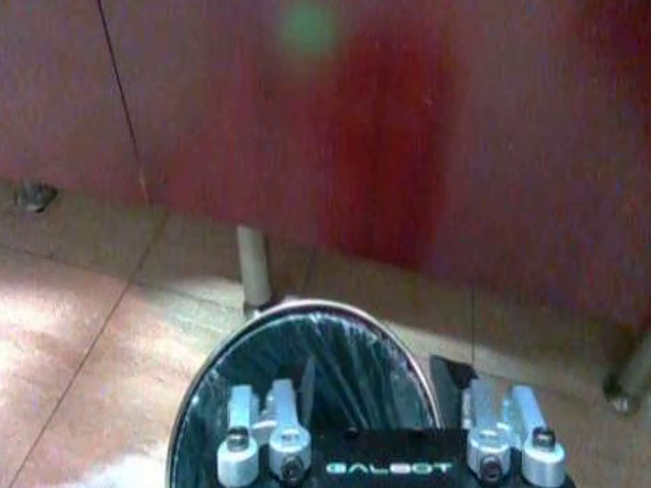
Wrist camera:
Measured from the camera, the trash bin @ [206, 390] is 43.1 centimetres away.
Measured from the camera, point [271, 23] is 45.9 centimetres away.
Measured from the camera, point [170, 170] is 60.6 centimetres away.
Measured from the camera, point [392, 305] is 78.5 centimetres away.
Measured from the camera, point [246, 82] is 50.4 centimetres away.
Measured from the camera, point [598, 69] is 39.6 centimetres away.
